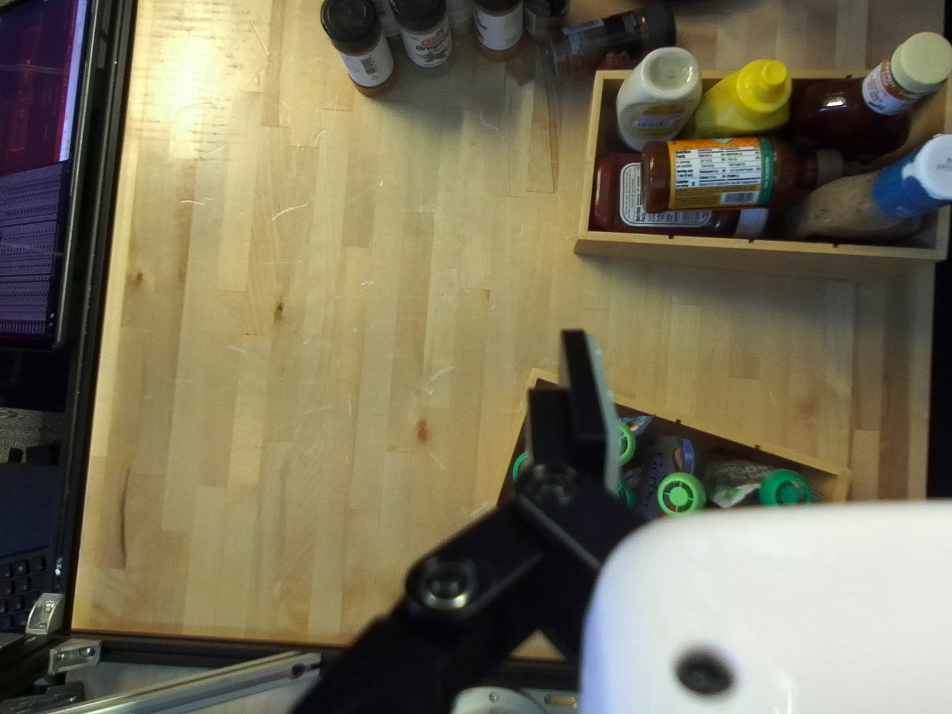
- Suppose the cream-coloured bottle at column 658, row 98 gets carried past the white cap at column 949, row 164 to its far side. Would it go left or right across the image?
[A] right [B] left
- A
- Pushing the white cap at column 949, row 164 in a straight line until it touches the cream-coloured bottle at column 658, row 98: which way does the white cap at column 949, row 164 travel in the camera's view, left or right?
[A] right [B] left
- B
